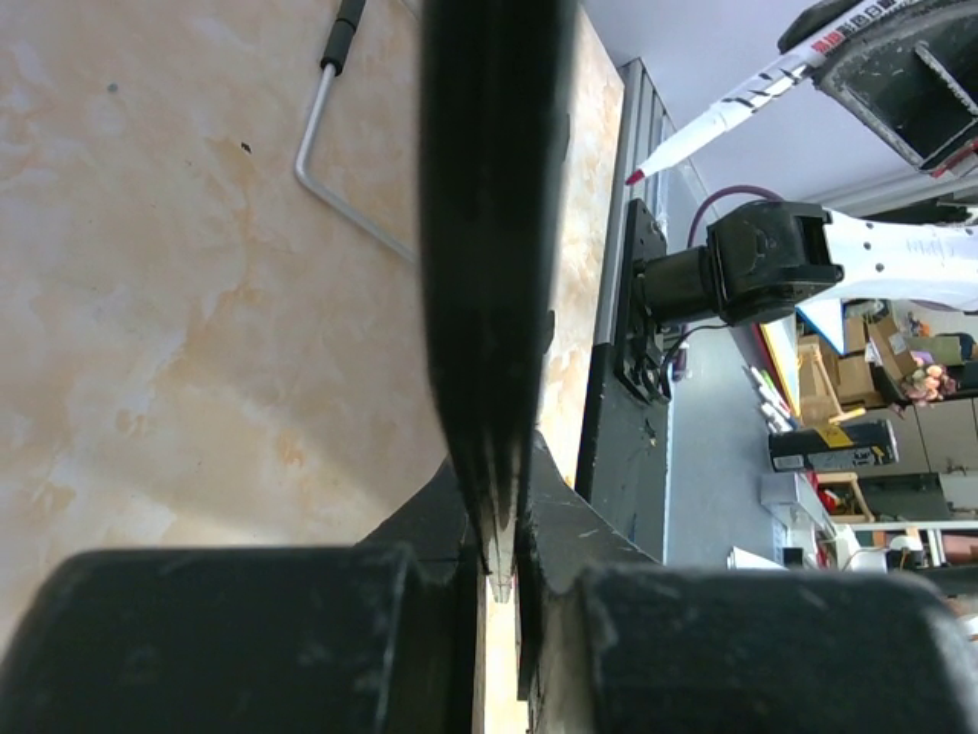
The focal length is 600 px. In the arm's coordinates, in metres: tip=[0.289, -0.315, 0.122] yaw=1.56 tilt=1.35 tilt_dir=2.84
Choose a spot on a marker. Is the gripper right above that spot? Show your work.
Marker: at (789, 69)
Spot straight below the gripper: (263, 484)
Error right in the picture ≈ 0.057 m
Error up in the picture ≈ 0.121 m
Picture right, in the arm's axes = (cos(yaw), sin(yaw)) = (cos(1.56), sin(1.56)) = (0.011, 1.000)
Picture up, in the arm's axes = (-sin(yaw), cos(yaw)) = (-1.000, 0.011)
Move = error right * picture right + error up * picture up = 0.057 * (0.011, 1.000) + 0.121 * (-1.000, 0.011) = (-0.120, 0.058) m
Target = tip + move = (0.289, -0.315) + (-0.120, 0.058) = (0.169, -0.257) m
Distance to move = sqrt((-0.120)^2 + 0.058^2) = 0.133 m
Lined up (within 0.02 m)? 0.133 >= 0.02, so no
